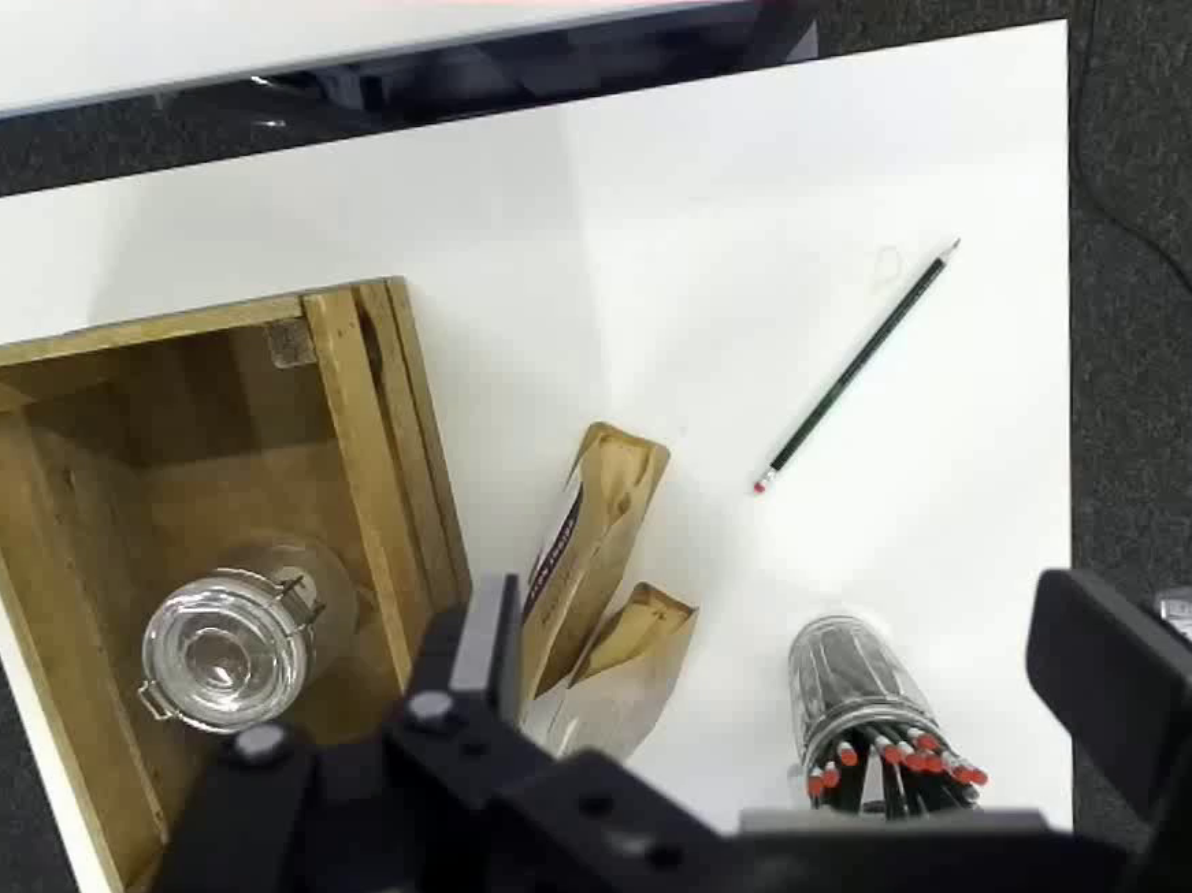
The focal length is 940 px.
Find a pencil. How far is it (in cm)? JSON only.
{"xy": [938, 264], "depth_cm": 54.6}
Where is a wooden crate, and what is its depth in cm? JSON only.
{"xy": [159, 439], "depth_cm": 62.6}
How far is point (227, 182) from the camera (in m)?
0.58
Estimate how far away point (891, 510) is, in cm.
59.3
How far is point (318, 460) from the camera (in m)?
0.62
